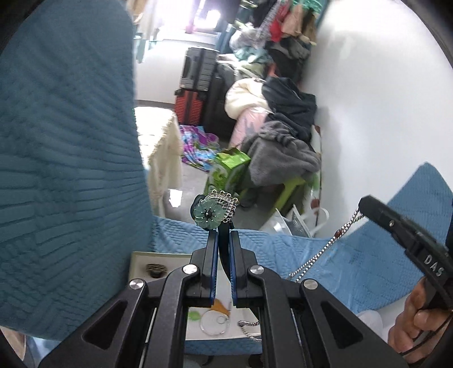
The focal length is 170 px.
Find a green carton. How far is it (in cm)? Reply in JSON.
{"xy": [230, 162], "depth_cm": 84.6}
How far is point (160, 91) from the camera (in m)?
1.86
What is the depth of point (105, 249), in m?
0.20
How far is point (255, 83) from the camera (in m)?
1.02
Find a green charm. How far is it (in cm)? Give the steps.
Position in the image: (208, 212)
Opposite edges: (197, 204), (219, 224)
Span in pixels = sqrt((219 - 197)^2 + (224 - 204)^2) = 30 px
True span ≈ 2.2 cm
Depth = focal length * true span / span in pixels = 170 * 2.2 / 30 = 12.5 cm
